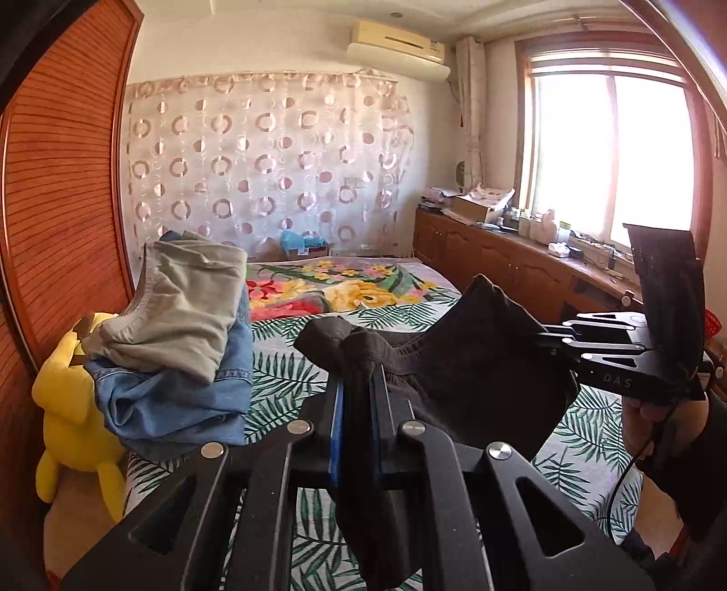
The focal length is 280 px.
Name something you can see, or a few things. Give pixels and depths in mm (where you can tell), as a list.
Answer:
- black pants (477,364): 171 mm
- yellow plush toy (73,409)

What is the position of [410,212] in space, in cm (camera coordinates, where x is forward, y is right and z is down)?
(229.6, 46.8, -79.8)

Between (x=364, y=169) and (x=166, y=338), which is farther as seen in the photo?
(x=364, y=169)

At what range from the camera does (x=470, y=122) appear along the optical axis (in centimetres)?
178.0

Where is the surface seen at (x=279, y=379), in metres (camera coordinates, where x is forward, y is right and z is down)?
(0.327, -0.095, 0.092)

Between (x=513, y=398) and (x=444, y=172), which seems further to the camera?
(x=444, y=172)

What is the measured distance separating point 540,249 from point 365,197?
4.459ft

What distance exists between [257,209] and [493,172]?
6.124 ft

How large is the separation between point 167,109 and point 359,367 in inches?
86.02

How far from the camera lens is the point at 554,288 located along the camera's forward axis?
124.1cm

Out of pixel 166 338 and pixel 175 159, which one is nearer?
pixel 166 338

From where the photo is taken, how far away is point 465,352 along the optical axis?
0.17 meters

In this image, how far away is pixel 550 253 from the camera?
1293 millimetres

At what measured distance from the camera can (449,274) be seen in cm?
202.6

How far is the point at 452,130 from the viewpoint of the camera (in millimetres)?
2057

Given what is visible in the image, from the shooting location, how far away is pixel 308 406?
0.09 metres

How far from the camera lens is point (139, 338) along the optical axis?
0.640ft

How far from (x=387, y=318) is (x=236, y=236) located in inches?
69.19
